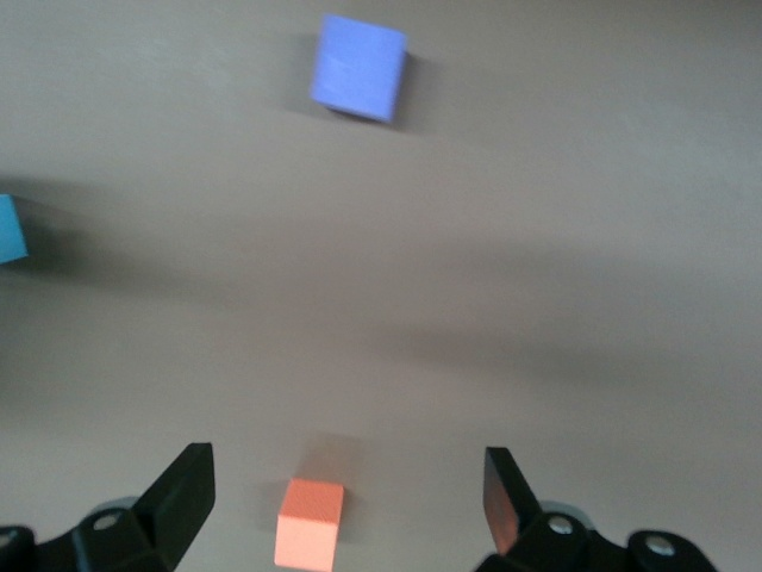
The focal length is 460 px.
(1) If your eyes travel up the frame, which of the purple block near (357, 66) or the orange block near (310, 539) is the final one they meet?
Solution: the purple block
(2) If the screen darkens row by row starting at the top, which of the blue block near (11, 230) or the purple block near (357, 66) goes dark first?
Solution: the purple block
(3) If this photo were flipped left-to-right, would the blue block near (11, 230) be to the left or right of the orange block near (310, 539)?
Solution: right
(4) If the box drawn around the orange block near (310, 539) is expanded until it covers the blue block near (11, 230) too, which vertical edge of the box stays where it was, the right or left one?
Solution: right
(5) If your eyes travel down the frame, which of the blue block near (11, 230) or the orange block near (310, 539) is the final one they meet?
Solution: the orange block
